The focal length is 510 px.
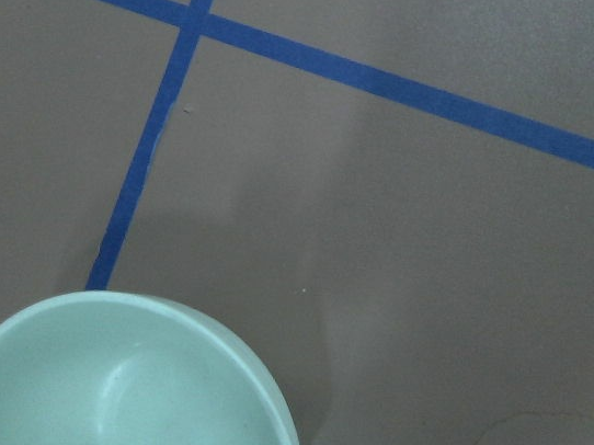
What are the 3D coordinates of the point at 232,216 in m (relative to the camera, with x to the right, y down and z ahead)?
(-0.027, -0.003, 0.216)

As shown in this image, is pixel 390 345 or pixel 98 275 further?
pixel 98 275

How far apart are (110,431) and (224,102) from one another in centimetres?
15.1

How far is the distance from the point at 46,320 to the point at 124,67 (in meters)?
0.114

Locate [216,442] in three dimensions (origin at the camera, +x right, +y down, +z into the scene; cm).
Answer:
(-3.4, 9.2, 21.5)

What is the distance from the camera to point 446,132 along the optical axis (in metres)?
0.198

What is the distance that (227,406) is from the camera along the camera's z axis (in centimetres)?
21.3

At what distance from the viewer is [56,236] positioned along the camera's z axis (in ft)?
0.767

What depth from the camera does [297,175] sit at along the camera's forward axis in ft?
0.689

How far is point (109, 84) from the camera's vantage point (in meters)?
0.226

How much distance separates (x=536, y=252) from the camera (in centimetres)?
19.2

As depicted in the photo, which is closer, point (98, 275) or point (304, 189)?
point (304, 189)

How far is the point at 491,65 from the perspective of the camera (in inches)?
7.61

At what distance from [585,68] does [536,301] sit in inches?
3.52

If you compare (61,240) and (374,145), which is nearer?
(374,145)

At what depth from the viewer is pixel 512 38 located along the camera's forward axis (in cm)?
19.1

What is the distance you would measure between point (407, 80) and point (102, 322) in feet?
0.493

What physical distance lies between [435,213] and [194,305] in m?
0.109

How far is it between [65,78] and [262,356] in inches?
6.08

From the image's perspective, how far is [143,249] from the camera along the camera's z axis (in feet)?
0.739

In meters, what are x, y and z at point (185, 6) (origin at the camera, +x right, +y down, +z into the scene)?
(-0.048, -0.094, 0.217)
